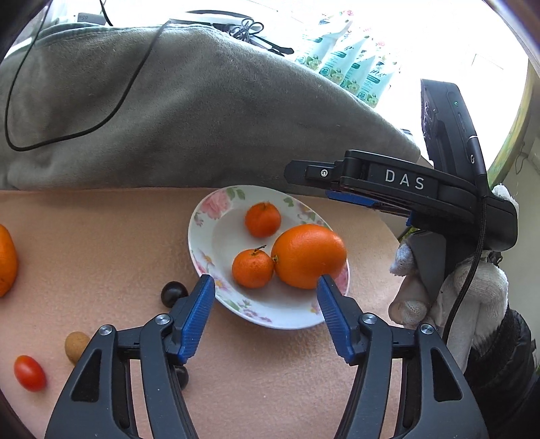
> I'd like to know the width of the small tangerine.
4 centimetres, roughly.
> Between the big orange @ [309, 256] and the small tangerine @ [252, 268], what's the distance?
Around 5 centimetres, point to point.
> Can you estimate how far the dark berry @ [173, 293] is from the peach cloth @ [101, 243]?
~10 centimetres
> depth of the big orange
Close to 18 centimetres.
